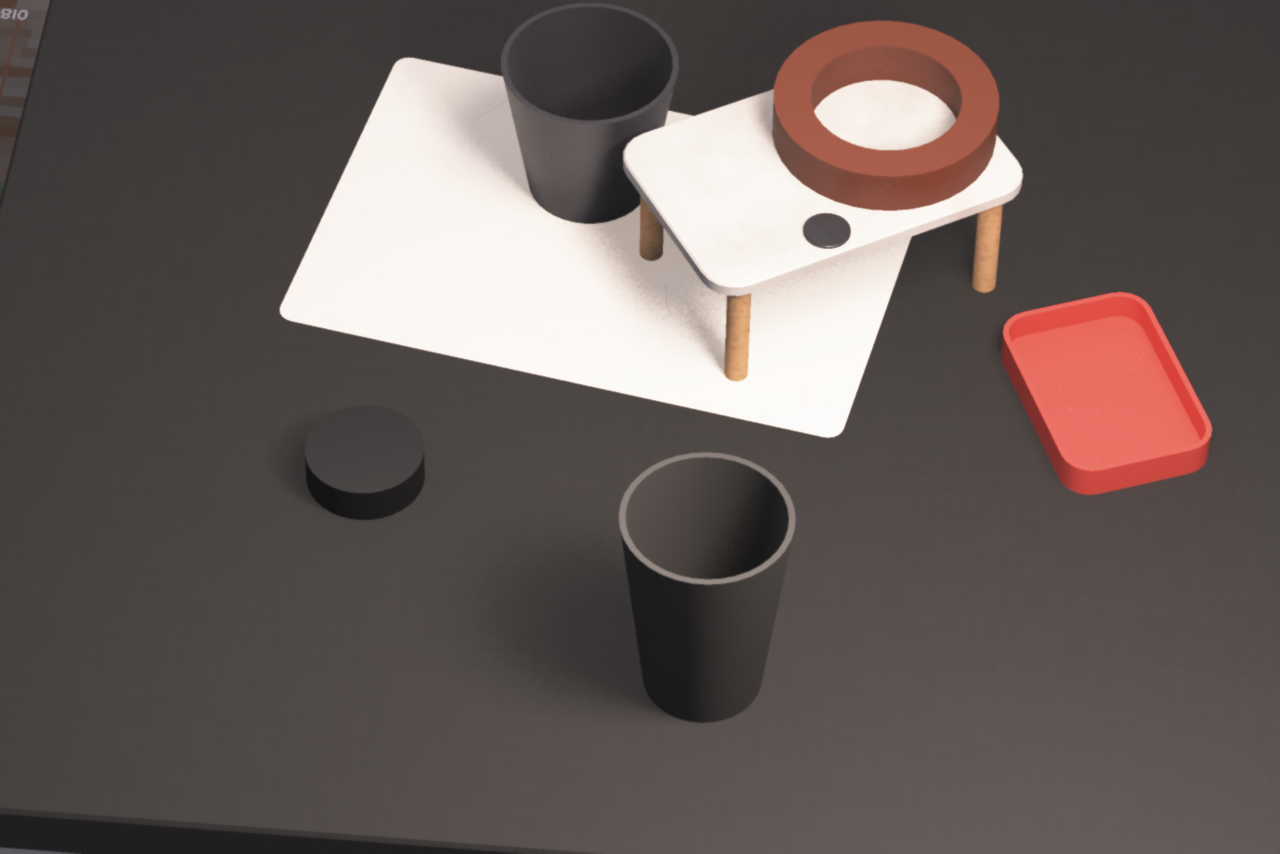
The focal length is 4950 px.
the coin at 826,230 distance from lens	2.4 m
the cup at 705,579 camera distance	2.2 m
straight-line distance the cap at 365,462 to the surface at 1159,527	0.4 m
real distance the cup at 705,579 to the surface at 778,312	0.3 m
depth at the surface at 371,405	2.4 m
